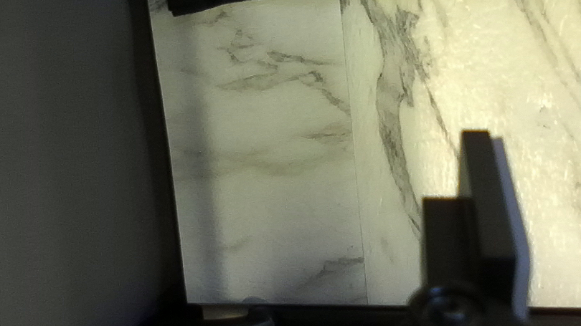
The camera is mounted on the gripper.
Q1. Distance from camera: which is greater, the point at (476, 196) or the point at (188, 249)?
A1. the point at (188, 249)

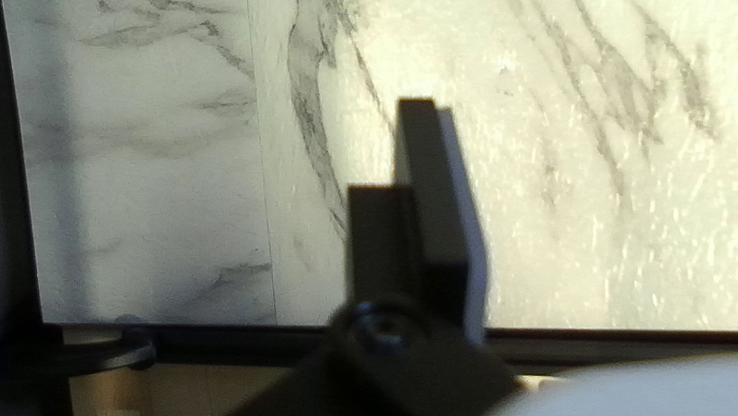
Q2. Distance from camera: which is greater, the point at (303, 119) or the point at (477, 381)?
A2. the point at (303, 119)

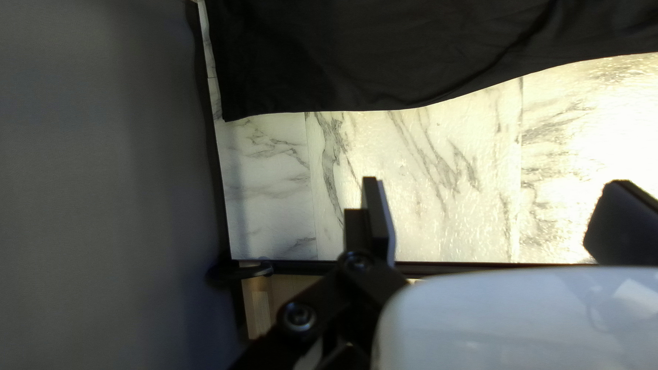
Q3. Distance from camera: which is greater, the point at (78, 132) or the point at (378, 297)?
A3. the point at (78, 132)

